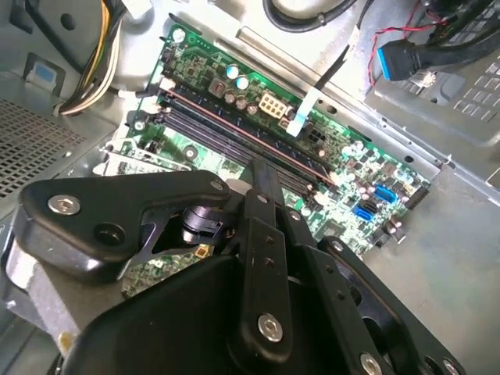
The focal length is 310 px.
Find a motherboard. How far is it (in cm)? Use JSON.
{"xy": [217, 115], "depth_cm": 20.4}
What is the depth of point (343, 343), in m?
0.07
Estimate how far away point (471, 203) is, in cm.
23.0
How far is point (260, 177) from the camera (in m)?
0.15
